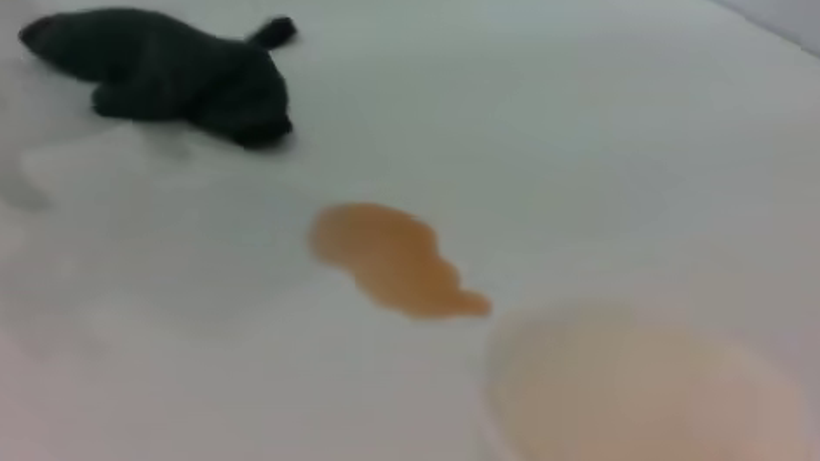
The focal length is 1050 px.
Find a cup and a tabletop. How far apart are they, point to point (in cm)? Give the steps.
Cup: at (651, 409), depth ≈ 33.5 cm
Tabletop: at (495, 9), depth ≈ 64.5 cm
Difference across the image ≈ 14.8 cm
Depth difference = 64.5 - 33.5 = 31.0 cm
Straight-line distance = sqrt(difference across the image^2 + depth difference^2) = sqrt(14.8^2 + 31.0^2) = 34.4 cm
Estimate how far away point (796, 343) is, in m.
0.375
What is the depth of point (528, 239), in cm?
41.8
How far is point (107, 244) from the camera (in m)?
0.386
